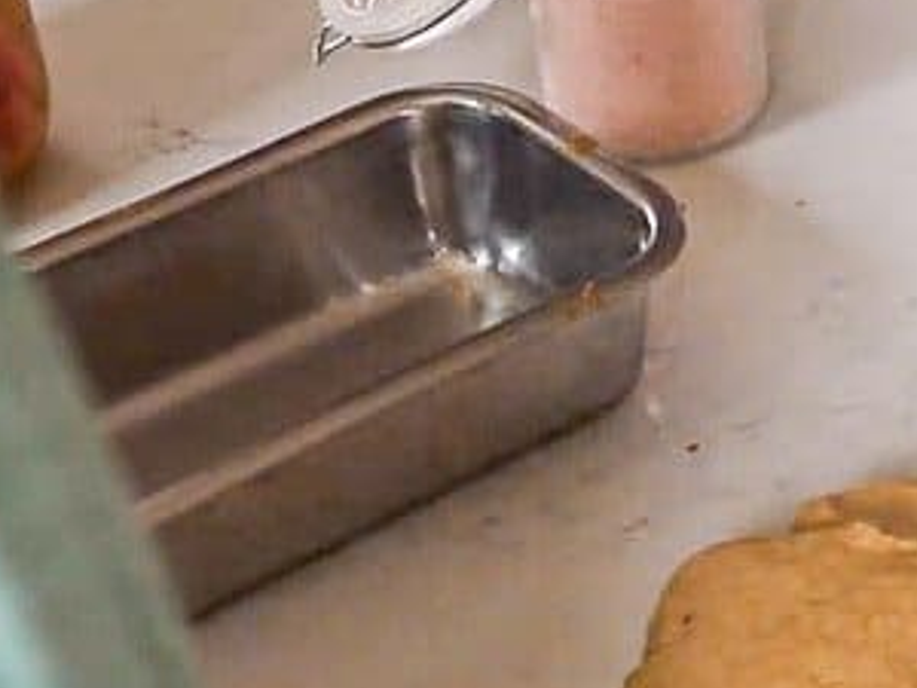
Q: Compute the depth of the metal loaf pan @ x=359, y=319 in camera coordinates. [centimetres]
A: About 116.2 centimetres.
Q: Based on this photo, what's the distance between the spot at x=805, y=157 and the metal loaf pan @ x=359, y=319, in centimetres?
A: About 16.5 centimetres.
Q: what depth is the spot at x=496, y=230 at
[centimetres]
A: About 116.9 centimetres.
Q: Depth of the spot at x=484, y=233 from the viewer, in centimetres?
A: About 117.2 centimetres.
